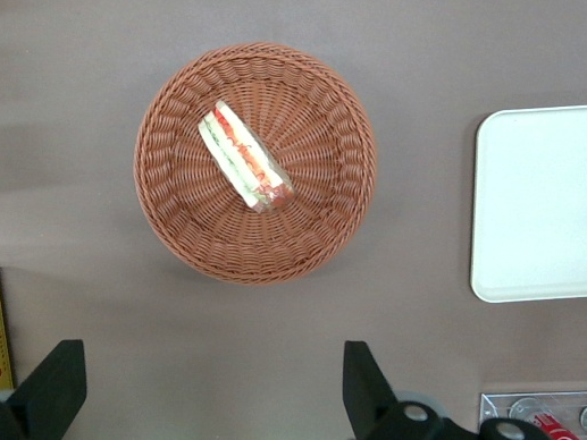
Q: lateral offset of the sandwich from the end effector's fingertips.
right 0.9 cm

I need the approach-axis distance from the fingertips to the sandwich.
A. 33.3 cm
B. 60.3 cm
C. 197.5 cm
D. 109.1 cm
A.

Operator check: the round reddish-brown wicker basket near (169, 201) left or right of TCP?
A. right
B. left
B.

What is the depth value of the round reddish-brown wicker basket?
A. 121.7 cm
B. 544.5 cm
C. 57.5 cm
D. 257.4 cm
C.

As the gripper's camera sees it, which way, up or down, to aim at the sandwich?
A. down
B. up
B.

